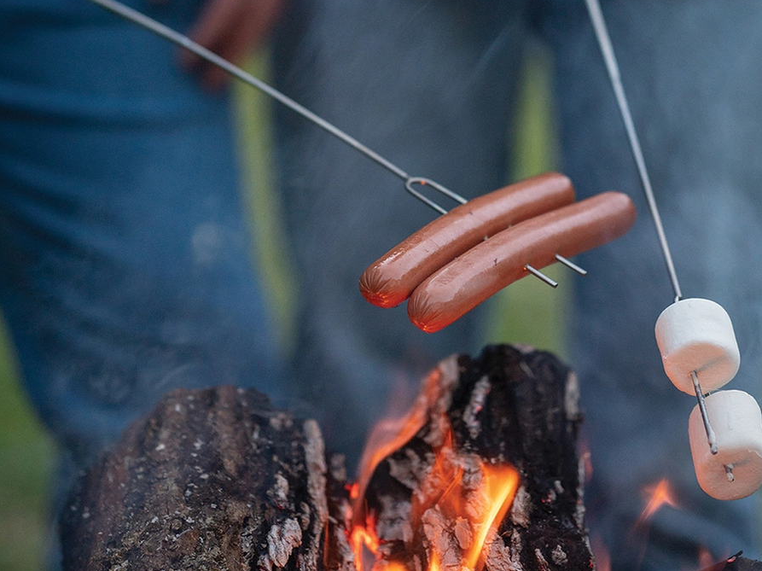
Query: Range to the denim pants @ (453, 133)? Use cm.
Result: Estimated at 88.0 centimeters.
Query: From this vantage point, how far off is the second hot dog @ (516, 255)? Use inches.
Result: Close to 23.8 inches.
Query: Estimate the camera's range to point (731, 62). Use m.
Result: Around 0.828 meters.
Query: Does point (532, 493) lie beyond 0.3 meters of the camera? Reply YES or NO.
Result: YES
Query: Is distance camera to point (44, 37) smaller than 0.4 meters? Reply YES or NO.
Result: NO
